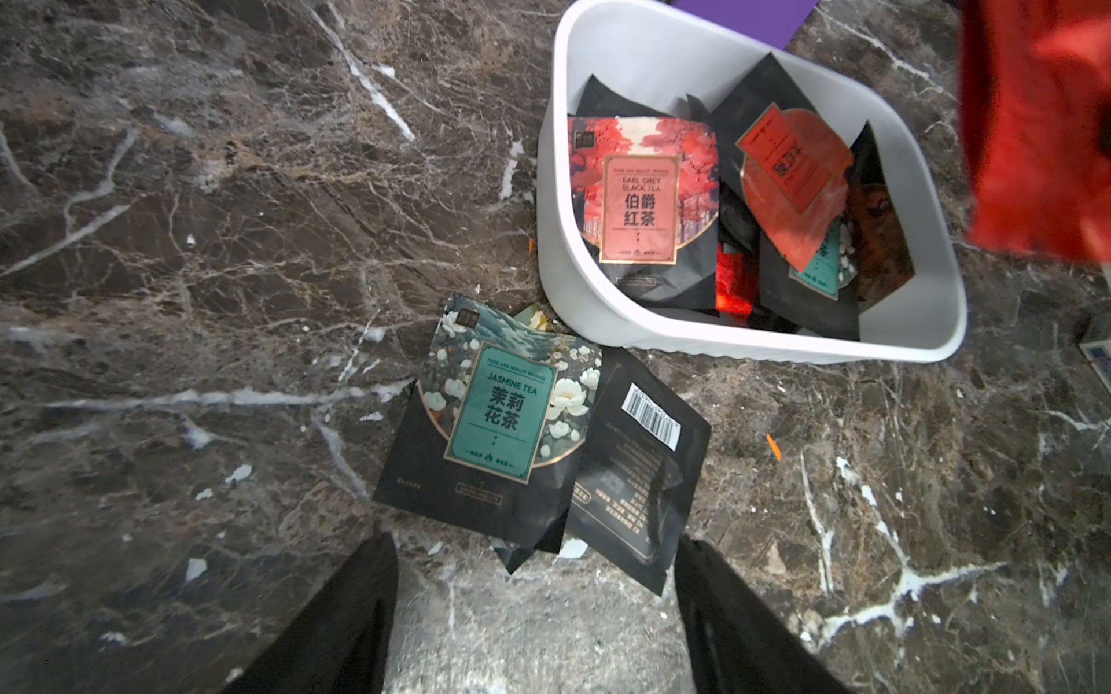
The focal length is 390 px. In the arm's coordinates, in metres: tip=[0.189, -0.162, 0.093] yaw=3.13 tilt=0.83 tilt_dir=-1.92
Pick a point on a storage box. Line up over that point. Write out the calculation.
Storage box: at (657, 54)
Spot straight below the gripper: (488, 521)
Gap right in the image ≈ 0.078 m
Gap up in the image ≈ 0.225 m
Image right, in the arm's axes = (cos(yaw), sin(yaw)) = (cos(3.13), sin(3.13)) = (-1.000, 0.012)
Image up, in the arm's axes = (-sin(yaw), cos(yaw)) = (-0.012, -1.000)
Move = gap right × image right + gap up × image up = 0.078 × (-1.000, 0.012) + 0.225 × (-0.012, -1.000) = (-0.081, -0.224) m
New position = tip + move = (0.189, -0.162) + (-0.081, -0.224) = (0.108, -0.386) m
Distance to move = √((-0.081)² + (-0.224)²) = 0.238 m
Lined up to begin with (within 0.02 m)? 0.238 ≥ 0.02, so no
